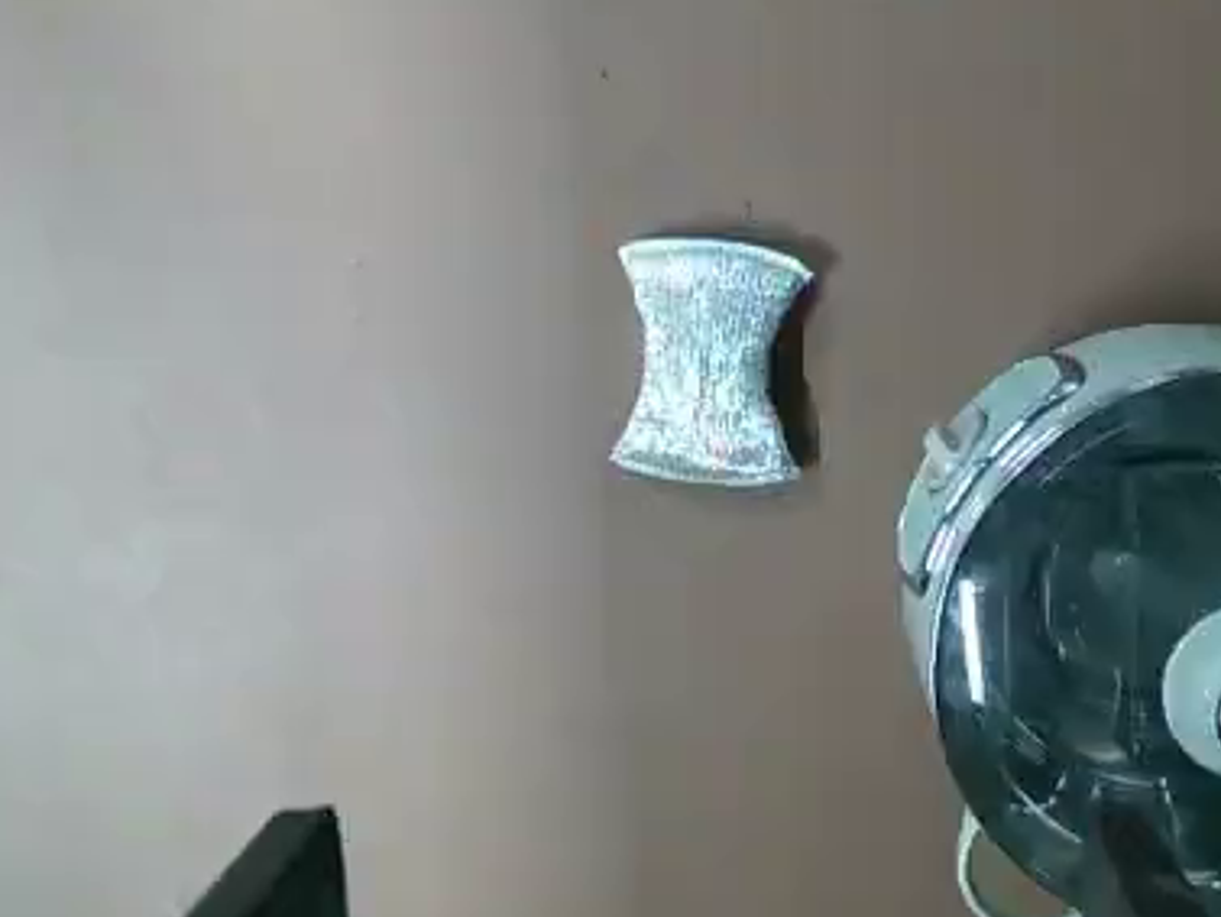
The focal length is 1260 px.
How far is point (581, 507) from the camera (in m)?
0.636
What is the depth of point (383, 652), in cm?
65.1
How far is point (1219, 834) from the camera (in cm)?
53.5
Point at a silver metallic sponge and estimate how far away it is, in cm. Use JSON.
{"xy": [714, 296], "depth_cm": 60.4}
